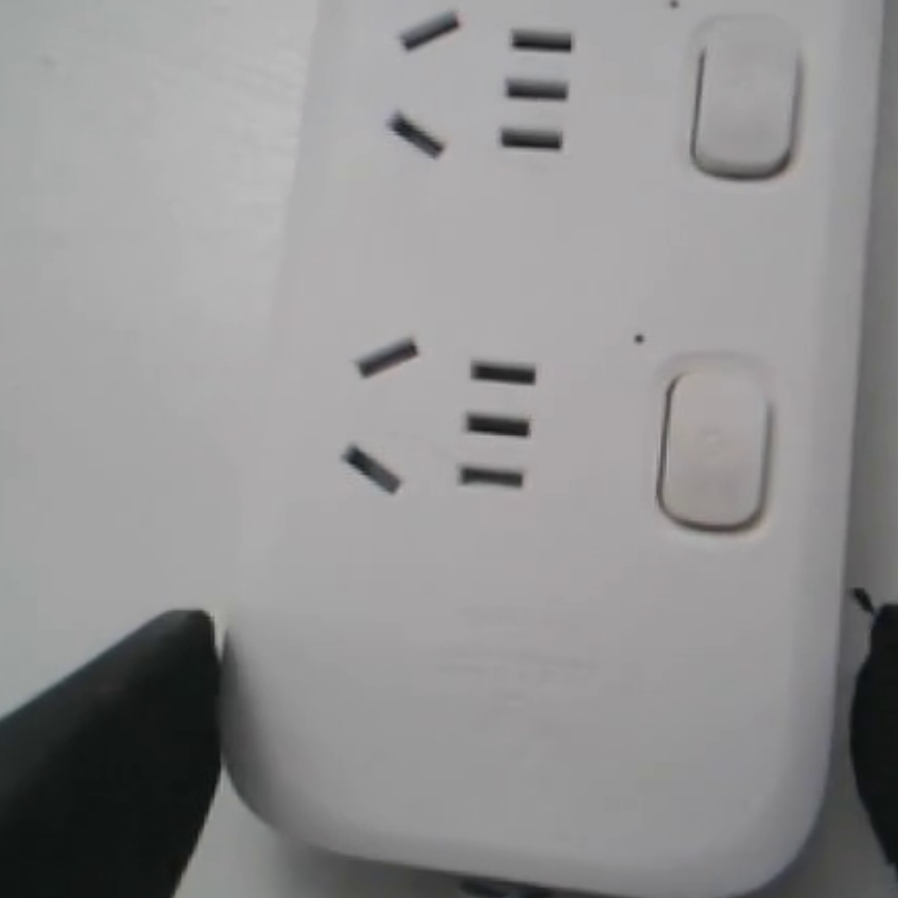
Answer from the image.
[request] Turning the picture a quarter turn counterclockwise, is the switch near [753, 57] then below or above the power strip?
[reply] above
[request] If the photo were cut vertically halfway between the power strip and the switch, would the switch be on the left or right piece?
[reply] right
